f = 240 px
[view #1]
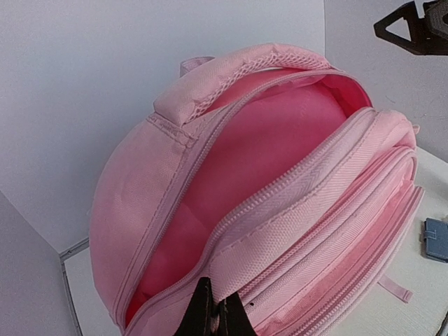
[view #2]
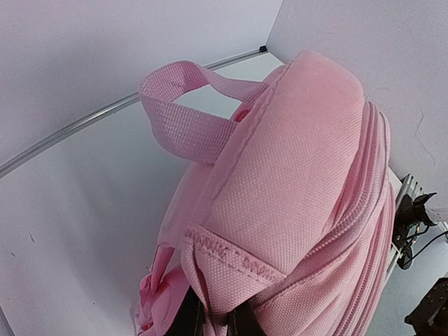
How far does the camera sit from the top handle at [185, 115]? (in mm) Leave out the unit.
111
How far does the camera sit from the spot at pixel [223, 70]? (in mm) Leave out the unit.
753
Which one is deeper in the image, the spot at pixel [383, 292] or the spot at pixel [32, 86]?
spot at pixel [383, 292]
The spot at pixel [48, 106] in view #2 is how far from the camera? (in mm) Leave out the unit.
454
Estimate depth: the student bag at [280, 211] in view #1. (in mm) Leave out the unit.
92
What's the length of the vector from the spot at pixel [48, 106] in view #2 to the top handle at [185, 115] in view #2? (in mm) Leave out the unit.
528
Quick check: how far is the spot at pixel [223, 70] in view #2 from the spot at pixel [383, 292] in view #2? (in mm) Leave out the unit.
821
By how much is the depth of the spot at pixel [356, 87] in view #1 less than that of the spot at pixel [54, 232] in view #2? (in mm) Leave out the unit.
237
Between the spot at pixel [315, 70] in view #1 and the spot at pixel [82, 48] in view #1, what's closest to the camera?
spot at pixel [315, 70] in view #1
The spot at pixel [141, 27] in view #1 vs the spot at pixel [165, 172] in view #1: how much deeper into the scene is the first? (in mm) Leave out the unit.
318
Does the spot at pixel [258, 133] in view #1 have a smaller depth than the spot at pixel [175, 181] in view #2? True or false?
True
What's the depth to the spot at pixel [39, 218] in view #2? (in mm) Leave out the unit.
406
